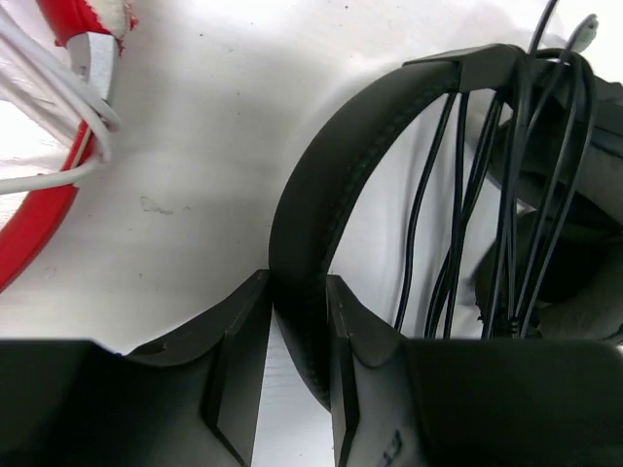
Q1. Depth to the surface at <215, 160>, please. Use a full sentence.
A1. Seen from the camera, the surface at <215, 160> lies at a depth of 12.9 cm.

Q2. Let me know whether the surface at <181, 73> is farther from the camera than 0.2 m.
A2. No

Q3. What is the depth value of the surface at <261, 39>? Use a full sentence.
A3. Seen from the camera, the surface at <261, 39> lies at a depth of 12.6 cm.

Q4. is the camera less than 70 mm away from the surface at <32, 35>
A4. No

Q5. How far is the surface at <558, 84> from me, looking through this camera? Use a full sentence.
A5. The distance between the lens and the surface at <558, 84> is 14.5 cm.

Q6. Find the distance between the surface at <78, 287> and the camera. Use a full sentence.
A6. Measured from the camera, the surface at <78, 287> is 11.9 cm away.

